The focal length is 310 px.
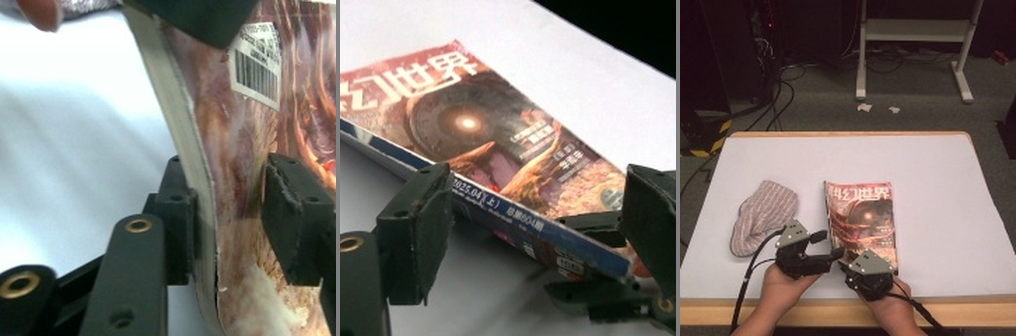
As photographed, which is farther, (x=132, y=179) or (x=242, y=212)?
(x=132, y=179)

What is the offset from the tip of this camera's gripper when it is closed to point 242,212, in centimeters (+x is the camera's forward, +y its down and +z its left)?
(-2.6, 0.6, 0.2)

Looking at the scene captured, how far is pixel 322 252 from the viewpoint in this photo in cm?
6.6

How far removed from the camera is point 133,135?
16.4 cm

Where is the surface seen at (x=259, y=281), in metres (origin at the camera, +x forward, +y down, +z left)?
(0.091, 0.035, -0.029)

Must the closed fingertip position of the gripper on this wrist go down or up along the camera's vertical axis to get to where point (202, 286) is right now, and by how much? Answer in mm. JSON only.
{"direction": "down", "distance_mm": 26}

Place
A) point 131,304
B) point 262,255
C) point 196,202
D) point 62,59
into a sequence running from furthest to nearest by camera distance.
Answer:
point 62,59
point 262,255
point 196,202
point 131,304

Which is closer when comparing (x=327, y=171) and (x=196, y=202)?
(x=196, y=202)

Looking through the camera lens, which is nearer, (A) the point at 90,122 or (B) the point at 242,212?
(B) the point at 242,212

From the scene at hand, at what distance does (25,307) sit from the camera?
0.174ft

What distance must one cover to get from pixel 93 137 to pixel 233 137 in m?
0.10

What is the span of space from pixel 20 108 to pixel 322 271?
0.17m

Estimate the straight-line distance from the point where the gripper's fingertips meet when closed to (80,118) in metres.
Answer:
0.10

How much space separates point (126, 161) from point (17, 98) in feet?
0.26

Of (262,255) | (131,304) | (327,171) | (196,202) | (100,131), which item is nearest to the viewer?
(131,304)

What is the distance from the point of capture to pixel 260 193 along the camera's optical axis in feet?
0.30

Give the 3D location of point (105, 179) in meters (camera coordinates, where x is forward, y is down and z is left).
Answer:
(0.145, 0.005, 0.028)

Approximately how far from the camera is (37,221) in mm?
131

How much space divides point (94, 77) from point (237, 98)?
142 millimetres

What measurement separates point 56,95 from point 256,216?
14.1 cm

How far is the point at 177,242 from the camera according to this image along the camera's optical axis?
73mm

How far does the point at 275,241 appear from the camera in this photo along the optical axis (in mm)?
82

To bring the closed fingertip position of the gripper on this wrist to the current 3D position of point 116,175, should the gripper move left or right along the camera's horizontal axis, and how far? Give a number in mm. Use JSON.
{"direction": "left", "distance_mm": 46}

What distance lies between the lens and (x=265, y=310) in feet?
0.29

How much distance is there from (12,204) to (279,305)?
112 mm

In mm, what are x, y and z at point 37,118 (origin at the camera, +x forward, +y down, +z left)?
(171, -26, 69)

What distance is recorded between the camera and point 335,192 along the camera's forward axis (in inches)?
5.17
